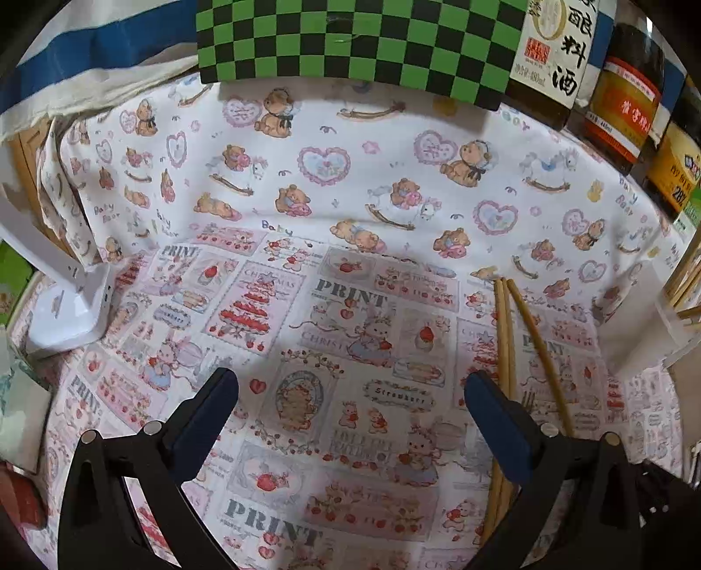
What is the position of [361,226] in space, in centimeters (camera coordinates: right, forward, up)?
(1.0, 21.2, 5.3)

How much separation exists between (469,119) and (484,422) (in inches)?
6.32

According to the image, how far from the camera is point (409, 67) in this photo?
9.6 cm

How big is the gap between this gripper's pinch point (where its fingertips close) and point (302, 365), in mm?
45

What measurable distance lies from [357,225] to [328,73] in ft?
0.403

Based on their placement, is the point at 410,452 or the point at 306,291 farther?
the point at 306,291

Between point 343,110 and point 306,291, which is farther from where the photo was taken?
point 306,291

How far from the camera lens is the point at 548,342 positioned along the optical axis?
189 millimetres

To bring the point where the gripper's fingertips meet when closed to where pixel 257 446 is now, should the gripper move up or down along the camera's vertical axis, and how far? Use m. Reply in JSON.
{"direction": "down", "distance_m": 0.052}

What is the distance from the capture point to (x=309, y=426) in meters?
0.140

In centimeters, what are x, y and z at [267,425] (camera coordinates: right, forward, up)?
(-4.7, 13.7, -7.7)

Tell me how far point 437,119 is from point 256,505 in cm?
24.4

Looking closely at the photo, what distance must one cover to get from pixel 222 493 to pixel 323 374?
9.8 cm

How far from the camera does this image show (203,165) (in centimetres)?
17.8

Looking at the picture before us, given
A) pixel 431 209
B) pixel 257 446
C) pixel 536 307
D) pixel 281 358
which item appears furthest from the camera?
pixel 536 307

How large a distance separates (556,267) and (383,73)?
0.216m

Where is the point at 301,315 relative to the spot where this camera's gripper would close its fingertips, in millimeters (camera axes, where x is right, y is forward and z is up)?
(-33, 55, 19)

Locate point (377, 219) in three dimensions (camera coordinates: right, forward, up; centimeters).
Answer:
(2.2, 20.3, 5.6)

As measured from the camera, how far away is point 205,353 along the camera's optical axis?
0.521 ft

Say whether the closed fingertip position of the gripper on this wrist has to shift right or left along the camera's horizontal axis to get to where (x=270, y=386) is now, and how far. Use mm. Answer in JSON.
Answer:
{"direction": "left", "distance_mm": 48}

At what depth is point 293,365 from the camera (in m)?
0.163

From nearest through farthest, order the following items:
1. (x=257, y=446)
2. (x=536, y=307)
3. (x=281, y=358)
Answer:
(x=257, y=446) < (x=281, y=358) < (x=536, y=307)

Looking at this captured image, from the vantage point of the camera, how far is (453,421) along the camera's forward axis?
147 mm

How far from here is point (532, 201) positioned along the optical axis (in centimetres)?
15.7

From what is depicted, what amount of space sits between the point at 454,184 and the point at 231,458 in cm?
22.4

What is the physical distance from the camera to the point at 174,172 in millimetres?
184

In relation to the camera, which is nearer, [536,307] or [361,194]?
[361,194]
